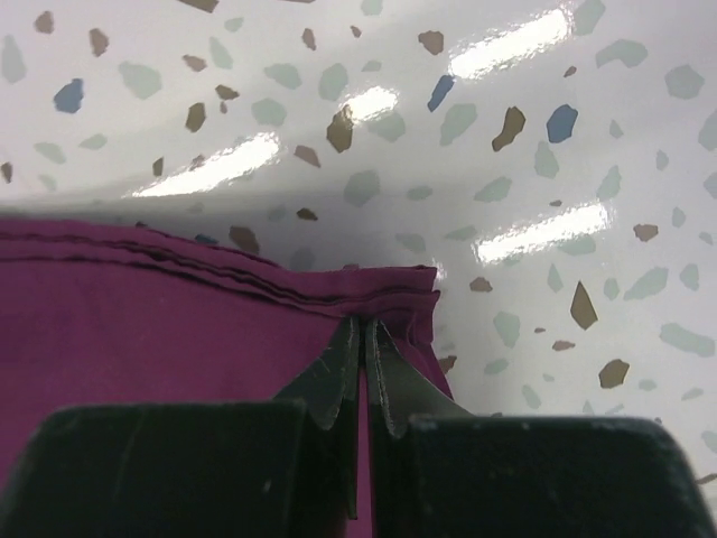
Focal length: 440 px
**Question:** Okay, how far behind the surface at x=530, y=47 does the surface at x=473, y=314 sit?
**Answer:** 4.8 cm

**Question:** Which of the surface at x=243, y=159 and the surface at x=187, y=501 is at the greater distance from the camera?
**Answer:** the surface at x=243, y=159

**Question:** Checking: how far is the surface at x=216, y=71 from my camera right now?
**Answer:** 19.3 cm

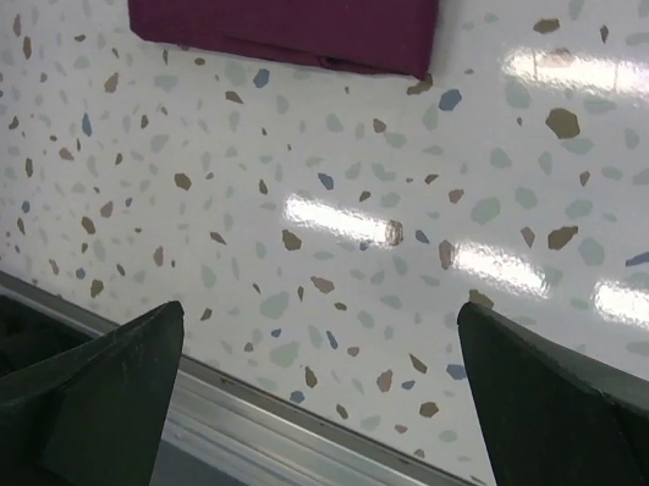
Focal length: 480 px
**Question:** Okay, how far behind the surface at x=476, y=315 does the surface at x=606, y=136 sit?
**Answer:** 15.0 cm

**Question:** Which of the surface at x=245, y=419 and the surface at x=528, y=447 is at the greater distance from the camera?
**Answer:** the surface at x=245, y=419

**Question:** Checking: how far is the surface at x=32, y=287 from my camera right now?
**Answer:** 54.6 cm

